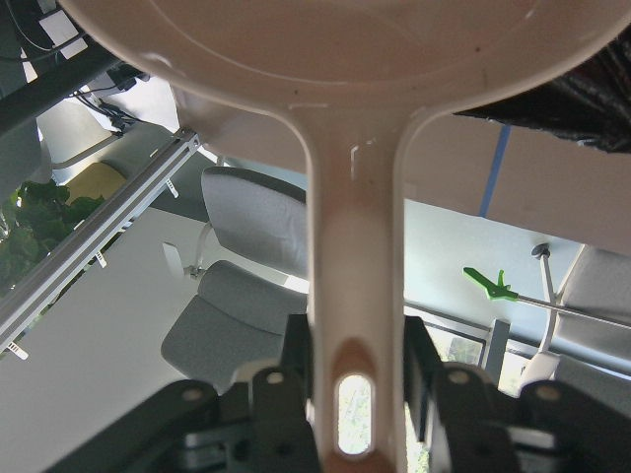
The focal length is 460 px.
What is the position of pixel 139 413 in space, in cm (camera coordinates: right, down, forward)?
(-3.6, 3.5, 9.1)

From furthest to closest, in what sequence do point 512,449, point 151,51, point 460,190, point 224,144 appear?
point 224,144
point 460,190
point 151,51
point 512,449

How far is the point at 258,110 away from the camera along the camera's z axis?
0.142m

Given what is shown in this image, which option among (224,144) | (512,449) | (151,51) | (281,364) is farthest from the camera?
(224,144)

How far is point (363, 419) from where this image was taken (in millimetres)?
139

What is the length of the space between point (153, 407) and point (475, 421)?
0.064 m

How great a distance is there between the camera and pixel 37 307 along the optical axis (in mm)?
646

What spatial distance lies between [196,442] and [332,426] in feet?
0.169

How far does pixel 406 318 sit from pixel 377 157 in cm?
5.0

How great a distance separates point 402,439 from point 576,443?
5.7 centimetres

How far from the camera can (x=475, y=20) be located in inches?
6.11

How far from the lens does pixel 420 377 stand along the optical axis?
4.49 inches

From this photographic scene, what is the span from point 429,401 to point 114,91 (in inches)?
34.18

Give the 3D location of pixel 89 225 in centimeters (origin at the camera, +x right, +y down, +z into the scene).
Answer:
(-35.3, -1.6, 69.7)

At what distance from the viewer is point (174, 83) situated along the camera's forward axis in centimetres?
13.8

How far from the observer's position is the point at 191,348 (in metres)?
1.656

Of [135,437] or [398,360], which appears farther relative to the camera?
[398,360]

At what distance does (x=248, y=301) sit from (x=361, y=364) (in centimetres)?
159.3

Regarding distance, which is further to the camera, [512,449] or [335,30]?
[335,30]

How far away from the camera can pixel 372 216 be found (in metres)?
0.133

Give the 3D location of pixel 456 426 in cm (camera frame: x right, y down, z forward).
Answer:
(2.6, 3.6, 8.5)

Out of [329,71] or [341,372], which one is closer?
[341,372]

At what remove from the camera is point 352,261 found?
133 millimetres
